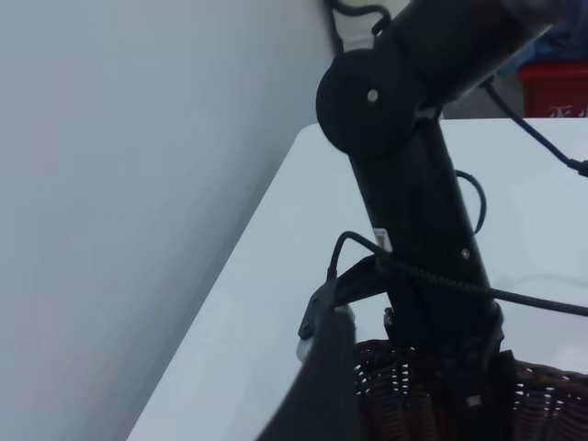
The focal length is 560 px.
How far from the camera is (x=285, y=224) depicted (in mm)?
779

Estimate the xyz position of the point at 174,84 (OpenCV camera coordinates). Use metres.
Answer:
(-0.166, -0.188, 0.748)

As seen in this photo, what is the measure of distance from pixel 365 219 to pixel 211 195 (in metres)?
0.243

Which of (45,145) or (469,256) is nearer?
(469,256)

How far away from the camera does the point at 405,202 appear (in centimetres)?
31.6

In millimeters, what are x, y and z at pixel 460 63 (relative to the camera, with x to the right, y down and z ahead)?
(77, -78, 271)

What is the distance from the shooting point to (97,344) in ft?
2.192

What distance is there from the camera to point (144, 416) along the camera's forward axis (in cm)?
64.6

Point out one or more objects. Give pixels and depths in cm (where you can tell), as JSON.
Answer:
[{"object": "red crate", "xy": [555, 87], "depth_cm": 106.7}, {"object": "black basket", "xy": [541, 404]}]

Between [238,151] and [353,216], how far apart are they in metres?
0.247

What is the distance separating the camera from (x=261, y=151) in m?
0.953

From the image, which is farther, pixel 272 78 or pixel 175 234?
pixel 272 78

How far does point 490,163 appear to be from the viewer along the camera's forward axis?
0.725 metres

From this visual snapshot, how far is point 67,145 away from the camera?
1.993ft

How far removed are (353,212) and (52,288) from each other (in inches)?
14.73

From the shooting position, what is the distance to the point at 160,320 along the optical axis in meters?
0.759

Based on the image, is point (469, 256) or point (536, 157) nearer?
point (469, 256)

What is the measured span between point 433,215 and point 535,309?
316mm
